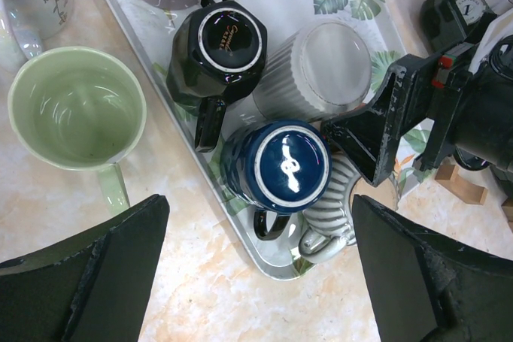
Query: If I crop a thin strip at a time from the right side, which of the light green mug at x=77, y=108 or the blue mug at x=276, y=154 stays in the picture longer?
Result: the light green mug
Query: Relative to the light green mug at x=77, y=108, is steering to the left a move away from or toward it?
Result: toward
